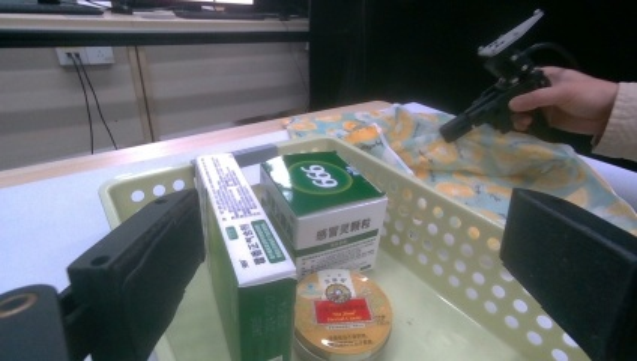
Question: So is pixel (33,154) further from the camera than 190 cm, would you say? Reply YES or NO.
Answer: NO

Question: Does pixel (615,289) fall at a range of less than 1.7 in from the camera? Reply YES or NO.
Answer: NO

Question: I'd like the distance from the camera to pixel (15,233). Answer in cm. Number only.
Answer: 29.8

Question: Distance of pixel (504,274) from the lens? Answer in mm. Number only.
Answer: 223

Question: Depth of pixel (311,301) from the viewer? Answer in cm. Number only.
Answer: 22.5

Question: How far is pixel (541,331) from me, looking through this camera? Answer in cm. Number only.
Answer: 21.1

